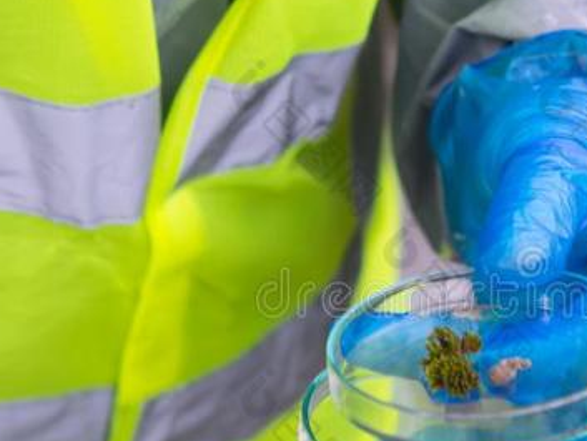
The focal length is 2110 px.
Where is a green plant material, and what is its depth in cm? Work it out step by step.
Position in the image: (451, 361)
Opposite edges: (444, 327), (458, 396)
Size in pixels = √((458 − 444)² + (396 − 327)²) = 70 px
Physical size ≈ 2.1 cm
Distance = focal length × physical size / size in pixels = 2110 × 2.1 / 70 = 63.3 cm
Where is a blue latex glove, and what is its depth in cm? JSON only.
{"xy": [557, 212], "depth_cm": 66.0}
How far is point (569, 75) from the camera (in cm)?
73.1
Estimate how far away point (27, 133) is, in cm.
66.7
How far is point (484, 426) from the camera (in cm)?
59.5
